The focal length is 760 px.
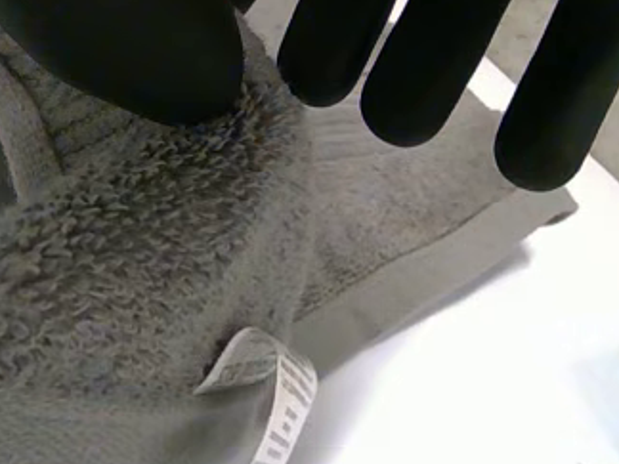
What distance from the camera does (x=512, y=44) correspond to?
2.046ft

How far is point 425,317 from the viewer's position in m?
0.279

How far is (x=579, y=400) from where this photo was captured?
0.308 meters

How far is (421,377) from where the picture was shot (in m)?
0.253

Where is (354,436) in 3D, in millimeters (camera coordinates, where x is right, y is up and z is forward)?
(13, -57, 217)

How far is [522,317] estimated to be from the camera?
0.327 m

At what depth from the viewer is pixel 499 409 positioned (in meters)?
0.269

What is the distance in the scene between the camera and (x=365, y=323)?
0.815ft

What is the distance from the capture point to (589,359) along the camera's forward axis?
33.8 cm

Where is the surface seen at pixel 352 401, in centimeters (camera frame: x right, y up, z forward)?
(1.3, -4.9, 22.5)

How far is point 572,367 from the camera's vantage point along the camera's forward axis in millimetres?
322
